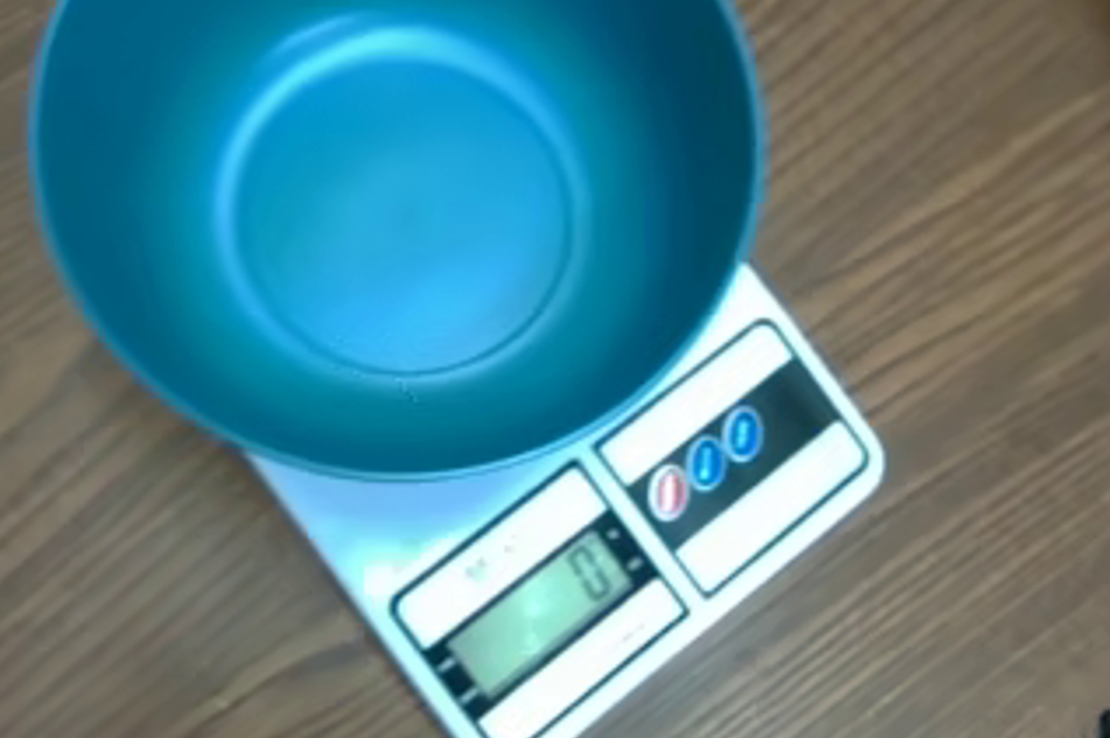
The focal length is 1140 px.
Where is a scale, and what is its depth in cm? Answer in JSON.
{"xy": [537, 575], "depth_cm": 32.0}
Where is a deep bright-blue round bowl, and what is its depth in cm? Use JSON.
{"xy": [397, 141], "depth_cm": 32.7}
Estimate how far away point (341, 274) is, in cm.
31.7
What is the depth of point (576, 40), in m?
0.321
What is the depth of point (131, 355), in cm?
24.1
